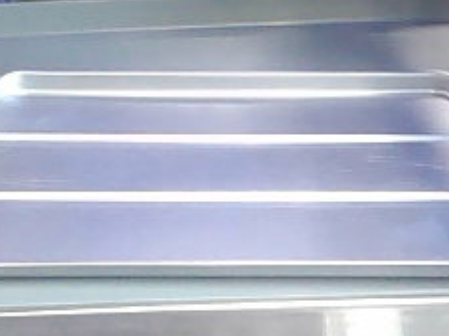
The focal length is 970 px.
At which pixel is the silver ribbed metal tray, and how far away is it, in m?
(52, 172), 0.433 m
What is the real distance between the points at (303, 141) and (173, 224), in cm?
8.7
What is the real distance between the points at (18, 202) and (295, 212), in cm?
11.8
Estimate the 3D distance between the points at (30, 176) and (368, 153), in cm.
15.3
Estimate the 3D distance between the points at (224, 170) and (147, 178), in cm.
3.4
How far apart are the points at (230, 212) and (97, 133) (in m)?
0.086
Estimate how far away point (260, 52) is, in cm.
53.4
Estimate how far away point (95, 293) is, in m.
0.367
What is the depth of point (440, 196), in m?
0.409
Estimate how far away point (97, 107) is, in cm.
48.5
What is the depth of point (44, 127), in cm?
46.5
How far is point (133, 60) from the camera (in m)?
0.533
